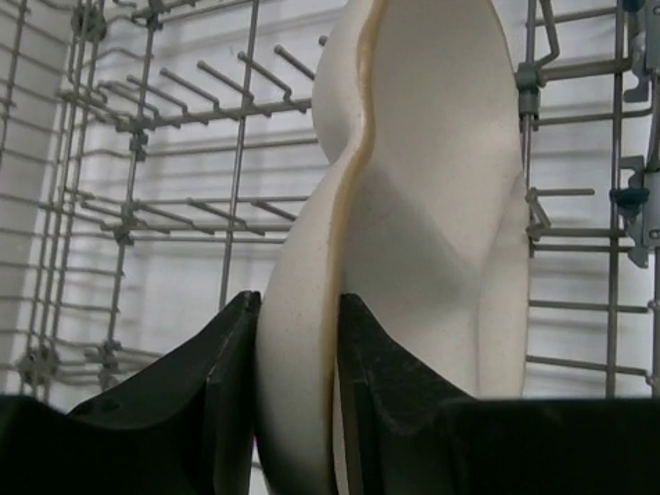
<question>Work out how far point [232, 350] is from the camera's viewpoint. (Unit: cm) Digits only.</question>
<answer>10.1</answer>
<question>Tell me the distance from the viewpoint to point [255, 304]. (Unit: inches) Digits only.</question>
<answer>5.3</answer>
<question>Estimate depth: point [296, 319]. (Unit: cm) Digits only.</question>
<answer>10.5</answer>
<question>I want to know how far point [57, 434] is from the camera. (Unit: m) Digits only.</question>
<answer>0.041</answer>
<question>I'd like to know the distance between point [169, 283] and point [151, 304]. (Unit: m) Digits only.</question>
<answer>0.024</answer>
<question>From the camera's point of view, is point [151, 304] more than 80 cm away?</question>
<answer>nope</answer>
